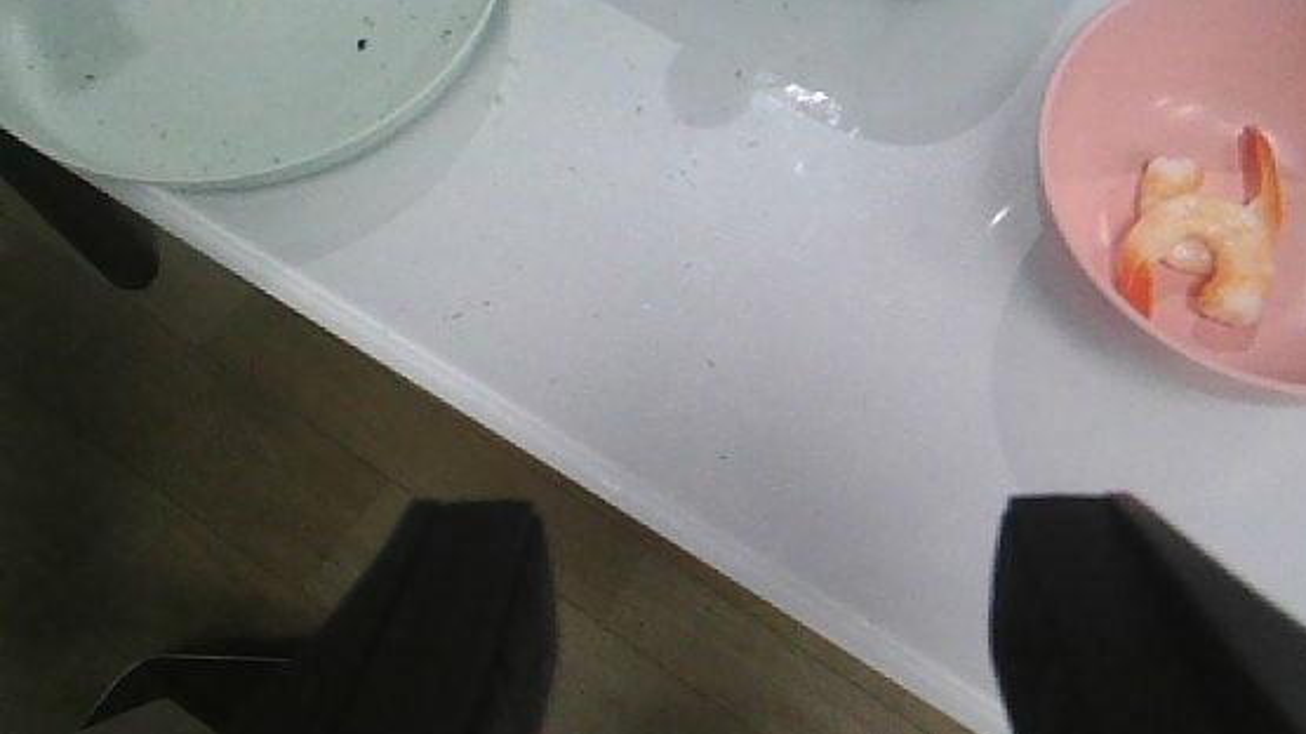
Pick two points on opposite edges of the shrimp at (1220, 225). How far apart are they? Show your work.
Physical size: about 3.9 cm
Endpoints: (1143, 211), (1273, 235)
Size in the image = sqrt((1273 - 1143)^2 + (235 - 211)^2) = 132 px
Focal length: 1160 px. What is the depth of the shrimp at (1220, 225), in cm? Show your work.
Distance from the camera = focal length * physical size / size in the image = 1160 * 3.9 / 132 = 34.3 cm
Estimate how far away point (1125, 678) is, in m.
0.084
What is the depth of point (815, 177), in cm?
38.4
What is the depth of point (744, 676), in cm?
107.0
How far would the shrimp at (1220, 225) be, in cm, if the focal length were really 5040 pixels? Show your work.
Distance from the camera = focal length * physical size / size in the image = 5040 * 3.9 / 132 = 148.9 cm
